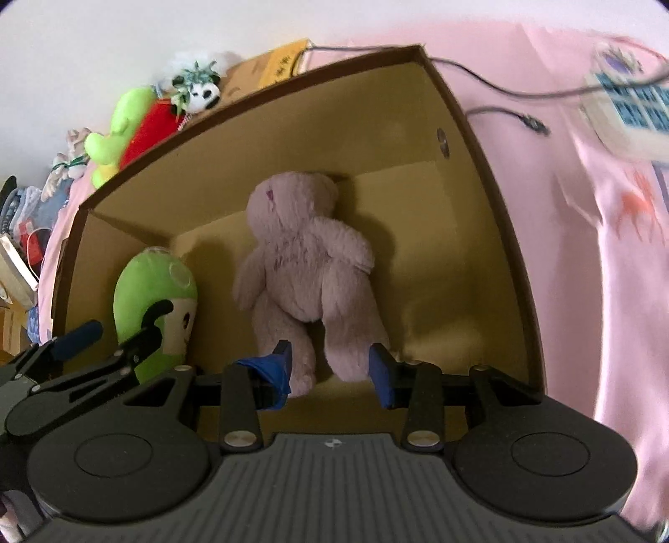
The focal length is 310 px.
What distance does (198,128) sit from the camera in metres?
0.182

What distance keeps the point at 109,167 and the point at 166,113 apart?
0.438 feet

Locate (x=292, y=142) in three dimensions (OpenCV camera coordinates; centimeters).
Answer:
(-2.8, -8.9, 20.0)

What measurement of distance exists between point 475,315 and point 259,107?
190 millimetres

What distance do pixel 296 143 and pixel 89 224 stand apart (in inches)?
8.52

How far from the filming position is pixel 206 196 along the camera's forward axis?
0.816 feet

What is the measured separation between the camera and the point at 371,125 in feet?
0.615

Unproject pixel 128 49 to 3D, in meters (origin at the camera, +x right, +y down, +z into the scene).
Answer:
(-0.338, -0.370, 0.328)

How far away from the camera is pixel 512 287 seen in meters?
0.098

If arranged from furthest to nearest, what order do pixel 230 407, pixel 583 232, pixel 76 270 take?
pixel 76 270
pixel 583 232
pixel 230 407

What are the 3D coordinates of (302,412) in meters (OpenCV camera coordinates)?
(-0.021, 0.097, 0.200)

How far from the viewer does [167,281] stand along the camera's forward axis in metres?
0.213

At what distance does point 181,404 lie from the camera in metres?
0.065

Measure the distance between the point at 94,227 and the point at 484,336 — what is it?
13.44 inches

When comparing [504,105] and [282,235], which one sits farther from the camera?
[504,105]

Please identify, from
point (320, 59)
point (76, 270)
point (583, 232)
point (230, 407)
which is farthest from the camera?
point (320, 59)

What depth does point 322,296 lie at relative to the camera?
18.9 centimetres

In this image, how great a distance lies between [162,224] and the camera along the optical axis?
0.920ft

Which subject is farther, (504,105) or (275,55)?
(275,55)

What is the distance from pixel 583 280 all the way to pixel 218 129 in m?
0.267

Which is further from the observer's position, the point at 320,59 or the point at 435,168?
the point at 320,59

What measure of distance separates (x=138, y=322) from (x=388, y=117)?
227 millimetres

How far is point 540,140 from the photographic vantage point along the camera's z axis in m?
0.203
